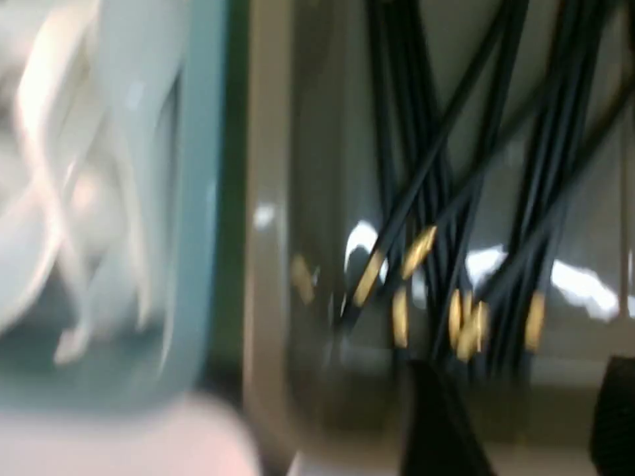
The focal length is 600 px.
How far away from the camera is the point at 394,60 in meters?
0.288

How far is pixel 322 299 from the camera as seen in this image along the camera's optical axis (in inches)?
11.14

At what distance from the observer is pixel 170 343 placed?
0.678ft

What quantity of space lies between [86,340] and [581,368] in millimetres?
218

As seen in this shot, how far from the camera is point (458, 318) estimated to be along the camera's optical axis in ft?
0.911

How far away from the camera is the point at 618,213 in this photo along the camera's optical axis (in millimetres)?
290

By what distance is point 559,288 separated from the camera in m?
0.285

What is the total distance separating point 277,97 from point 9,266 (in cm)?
12.5

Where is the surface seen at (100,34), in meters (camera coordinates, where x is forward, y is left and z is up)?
(0.224, 0.081, 0.076)

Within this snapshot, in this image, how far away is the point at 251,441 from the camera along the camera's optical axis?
0.281m

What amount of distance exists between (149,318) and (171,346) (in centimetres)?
3.6

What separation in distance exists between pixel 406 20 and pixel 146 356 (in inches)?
7.62

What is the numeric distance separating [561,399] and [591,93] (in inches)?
5.67

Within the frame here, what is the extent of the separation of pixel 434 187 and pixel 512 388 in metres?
0.099

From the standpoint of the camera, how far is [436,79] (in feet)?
0.951

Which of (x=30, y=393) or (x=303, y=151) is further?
(x=303, y=151)

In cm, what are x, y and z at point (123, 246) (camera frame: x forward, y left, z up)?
(25.3, 8.2, -0.4)

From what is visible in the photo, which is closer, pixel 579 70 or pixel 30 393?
pixel 30 393

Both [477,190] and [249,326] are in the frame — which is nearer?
[249,326]

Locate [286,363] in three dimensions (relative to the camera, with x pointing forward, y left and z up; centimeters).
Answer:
(20.0, 1.0, -4.2)

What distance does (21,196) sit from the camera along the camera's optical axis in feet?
0.802
